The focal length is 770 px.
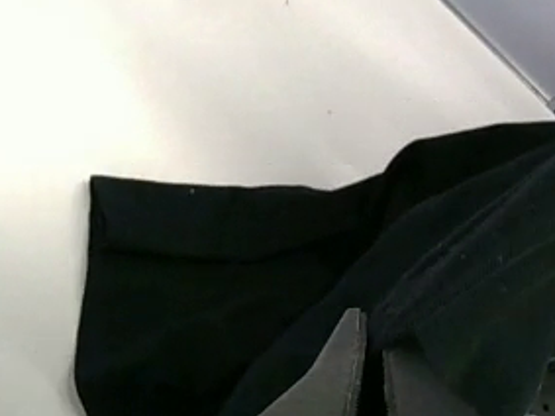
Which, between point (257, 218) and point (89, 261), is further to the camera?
point (257, 218)

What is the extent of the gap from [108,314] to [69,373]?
0.04m

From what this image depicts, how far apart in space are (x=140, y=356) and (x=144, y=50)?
25.5 cm

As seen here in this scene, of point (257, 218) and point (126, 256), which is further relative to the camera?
point (257, 218)

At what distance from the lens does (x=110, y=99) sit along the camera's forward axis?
0.58 metres

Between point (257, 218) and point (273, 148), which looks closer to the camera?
point (257, 218)

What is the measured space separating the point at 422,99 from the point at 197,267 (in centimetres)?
30.4

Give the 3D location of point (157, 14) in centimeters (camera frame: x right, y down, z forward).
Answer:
(-9.5, -15.6, 64.4)

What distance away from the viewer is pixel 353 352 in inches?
4.61

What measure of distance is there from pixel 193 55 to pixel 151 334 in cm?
24.6

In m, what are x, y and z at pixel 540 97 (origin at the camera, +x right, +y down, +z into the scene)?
(0.298, -0.126, 0.841)

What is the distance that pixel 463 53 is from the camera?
783 millimetres

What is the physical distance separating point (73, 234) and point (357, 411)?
44.6cm

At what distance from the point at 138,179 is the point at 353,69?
247 millimetres

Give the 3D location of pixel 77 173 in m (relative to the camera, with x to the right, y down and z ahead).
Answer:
(-0.133, -0.023, 0.542)

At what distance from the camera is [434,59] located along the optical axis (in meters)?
0.76

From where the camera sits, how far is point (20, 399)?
0.45 meters

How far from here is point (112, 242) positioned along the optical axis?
0.52 metres

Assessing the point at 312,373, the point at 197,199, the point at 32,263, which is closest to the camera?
the point at 312,373

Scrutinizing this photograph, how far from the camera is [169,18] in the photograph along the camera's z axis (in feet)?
2.12

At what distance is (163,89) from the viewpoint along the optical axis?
0.61 metres

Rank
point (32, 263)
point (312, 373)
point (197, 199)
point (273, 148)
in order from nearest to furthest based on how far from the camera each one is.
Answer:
1. point (312, 373)
2. point (32, 263)
3. point (197, 199)
4. point (273, 148)

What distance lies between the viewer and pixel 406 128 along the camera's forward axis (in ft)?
2.27
